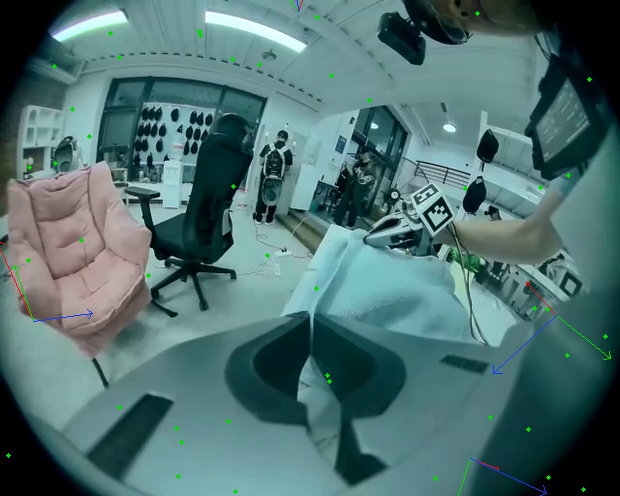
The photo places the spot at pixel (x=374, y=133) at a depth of 14 ft.
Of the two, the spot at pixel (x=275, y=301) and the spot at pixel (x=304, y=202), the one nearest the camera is the spot at pixel (x=275, y=301).
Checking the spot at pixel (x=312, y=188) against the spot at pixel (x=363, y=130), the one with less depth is the spot at pixel (x=312, y=188).
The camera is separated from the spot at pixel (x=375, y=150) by 15 ft.
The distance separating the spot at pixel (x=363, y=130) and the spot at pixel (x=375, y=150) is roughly 3 ft.
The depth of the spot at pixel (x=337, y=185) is 13 ft.
